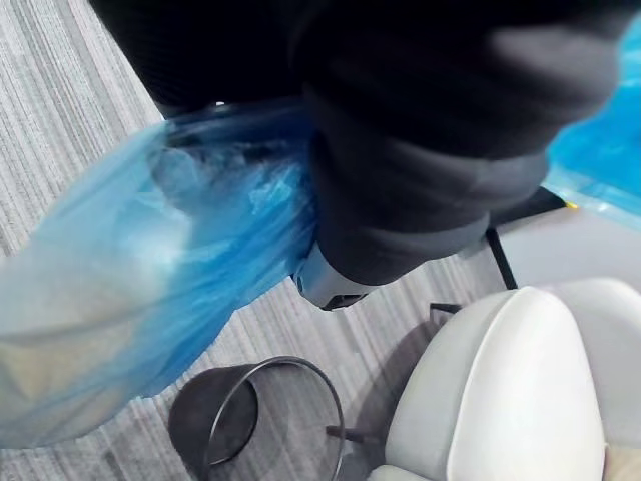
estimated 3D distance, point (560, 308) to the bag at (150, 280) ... 102.8 cm
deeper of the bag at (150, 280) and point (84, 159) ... Point (84, 159)
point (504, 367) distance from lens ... 62.8 cm
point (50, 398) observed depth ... 8.4 cm
